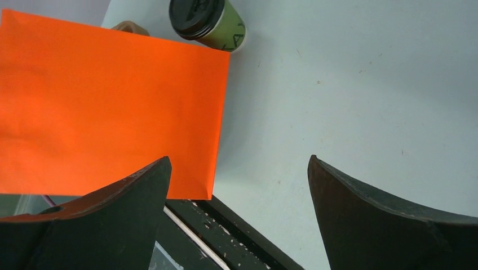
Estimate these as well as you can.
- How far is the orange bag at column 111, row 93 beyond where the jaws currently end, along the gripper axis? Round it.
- 0.15 m.
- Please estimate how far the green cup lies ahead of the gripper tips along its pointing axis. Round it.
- 0.24 m.
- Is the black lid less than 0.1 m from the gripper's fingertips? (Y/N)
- N.
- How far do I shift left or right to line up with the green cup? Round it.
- Left: 0.04 m.
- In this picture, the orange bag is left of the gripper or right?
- Left.
